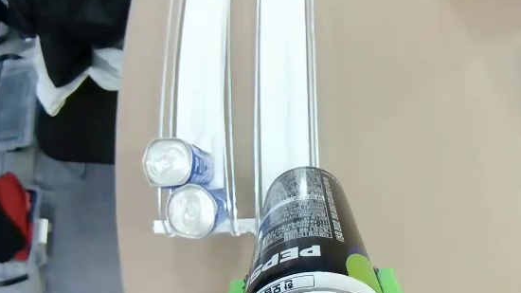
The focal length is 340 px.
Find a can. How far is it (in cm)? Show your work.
Pixel: (175, 163)
Opposite edges: (178, 138), (178, 186)
Span in the image = 186 - 138 = 48 px
Actual span ≈ 4.6 cm
Distance = focal length × actual span / span in the image = 340 × 4.6 / 48 = 32.6 cm
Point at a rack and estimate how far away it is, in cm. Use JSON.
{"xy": [196, 99], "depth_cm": 44.5}
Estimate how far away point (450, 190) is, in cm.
48.8
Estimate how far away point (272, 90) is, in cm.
45.6
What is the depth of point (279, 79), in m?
0.46
